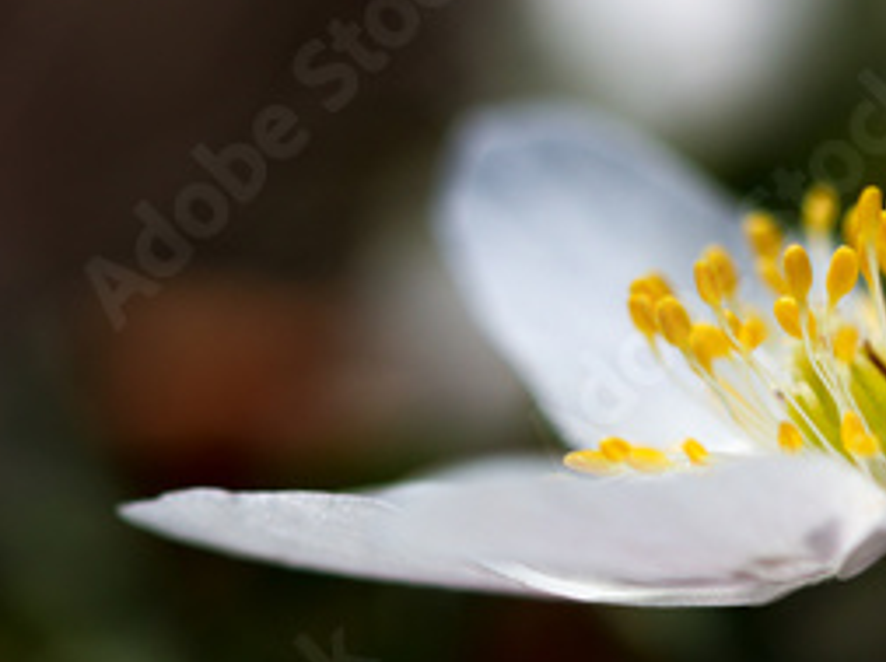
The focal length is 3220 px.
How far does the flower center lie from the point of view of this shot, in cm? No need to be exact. 9 centimeters
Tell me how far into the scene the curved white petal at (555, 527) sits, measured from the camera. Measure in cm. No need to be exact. 7 centimeters
